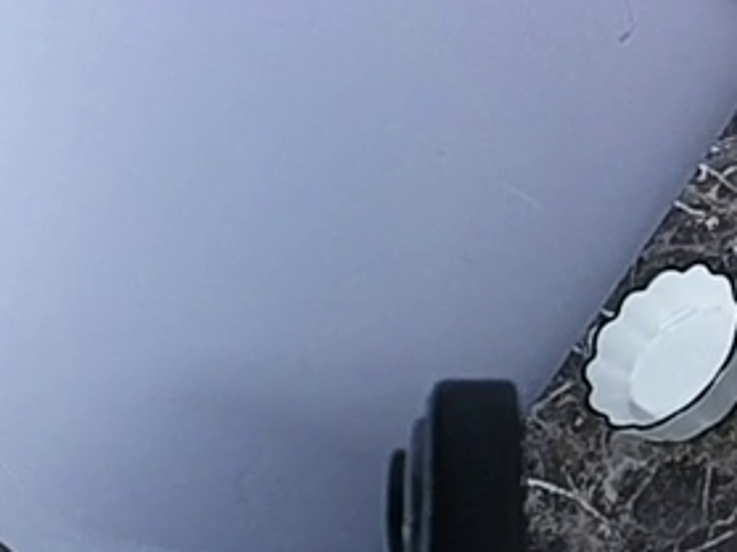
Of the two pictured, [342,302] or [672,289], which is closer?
[672,289]

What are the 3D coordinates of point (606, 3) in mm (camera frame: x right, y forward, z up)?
(209, 777, 250)

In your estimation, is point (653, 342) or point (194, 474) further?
point (194, 474)

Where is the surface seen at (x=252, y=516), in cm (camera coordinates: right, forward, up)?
(-10.2, 75.6, -20.4)

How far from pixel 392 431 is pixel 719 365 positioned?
0.984 feet

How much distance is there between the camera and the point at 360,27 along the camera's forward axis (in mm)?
710

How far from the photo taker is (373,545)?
2.623 ft

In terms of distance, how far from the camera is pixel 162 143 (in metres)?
0.678

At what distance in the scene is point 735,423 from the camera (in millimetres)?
575

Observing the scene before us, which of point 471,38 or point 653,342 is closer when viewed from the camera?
point 653,342

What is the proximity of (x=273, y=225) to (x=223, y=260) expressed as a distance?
0.048 m

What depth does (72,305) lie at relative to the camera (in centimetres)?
67.5

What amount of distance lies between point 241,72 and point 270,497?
0.353 meters

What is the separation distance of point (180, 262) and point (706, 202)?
1.440 ft

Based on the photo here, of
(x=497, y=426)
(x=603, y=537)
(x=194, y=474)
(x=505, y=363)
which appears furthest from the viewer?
(x=505, y=363)

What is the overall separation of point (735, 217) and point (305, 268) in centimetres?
35.3

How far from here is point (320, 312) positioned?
0.744 meters

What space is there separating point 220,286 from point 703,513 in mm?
402

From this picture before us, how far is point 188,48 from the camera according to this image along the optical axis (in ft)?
2.200

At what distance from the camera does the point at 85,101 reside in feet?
2.139

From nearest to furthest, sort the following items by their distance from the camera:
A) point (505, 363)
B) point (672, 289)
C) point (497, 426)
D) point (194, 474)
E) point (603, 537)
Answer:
point (497, 426)
point (603, 537)
point (672, 289)
point (194, 474)
point (505, 363)

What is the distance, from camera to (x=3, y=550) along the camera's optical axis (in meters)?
0.470

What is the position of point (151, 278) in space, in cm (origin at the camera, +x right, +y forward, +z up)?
(-16.8, 69.3, 0.0)
